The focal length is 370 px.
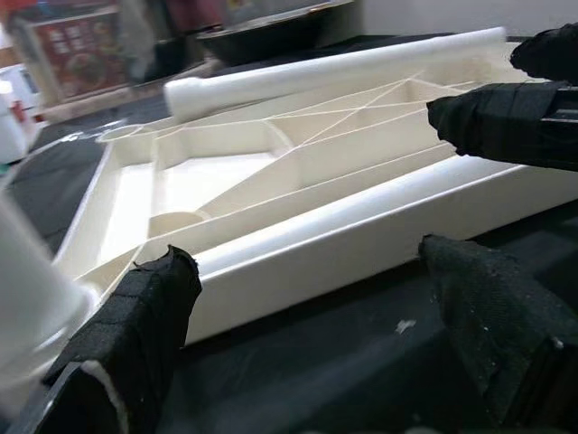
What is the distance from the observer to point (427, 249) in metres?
0.104

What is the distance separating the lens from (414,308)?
18.0 cm

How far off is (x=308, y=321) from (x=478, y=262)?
0.121 metres

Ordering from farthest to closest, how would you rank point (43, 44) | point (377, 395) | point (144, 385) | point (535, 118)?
point (43, 44) > point (377, 395) > point (535, 118) > point (144, 385)

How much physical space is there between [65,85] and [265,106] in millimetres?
852

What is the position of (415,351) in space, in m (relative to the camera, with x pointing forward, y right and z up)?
(0.163, 0.055, -0.059)

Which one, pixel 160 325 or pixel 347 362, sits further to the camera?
pixel 347 362

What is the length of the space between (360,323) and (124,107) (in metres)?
0.784

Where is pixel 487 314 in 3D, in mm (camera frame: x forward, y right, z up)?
(74, 39, -19)

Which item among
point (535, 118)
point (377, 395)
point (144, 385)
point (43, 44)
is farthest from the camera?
point (43, 44)

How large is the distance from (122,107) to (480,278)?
0.865 metres

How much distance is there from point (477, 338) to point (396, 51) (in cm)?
39.5

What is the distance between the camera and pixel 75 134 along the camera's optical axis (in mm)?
659

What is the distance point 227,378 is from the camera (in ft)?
0.562

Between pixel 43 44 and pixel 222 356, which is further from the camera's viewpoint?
pixel 43 44

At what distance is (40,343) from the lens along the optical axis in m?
0.153

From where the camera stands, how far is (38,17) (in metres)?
0.921

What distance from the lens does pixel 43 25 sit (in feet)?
3.049

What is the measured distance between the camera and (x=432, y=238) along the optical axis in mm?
105

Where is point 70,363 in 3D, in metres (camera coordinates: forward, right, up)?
(0.060, -0.036, -0.024)

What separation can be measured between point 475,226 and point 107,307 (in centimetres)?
17.7

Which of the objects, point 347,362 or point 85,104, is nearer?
point 347,362

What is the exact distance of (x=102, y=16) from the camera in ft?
3.167
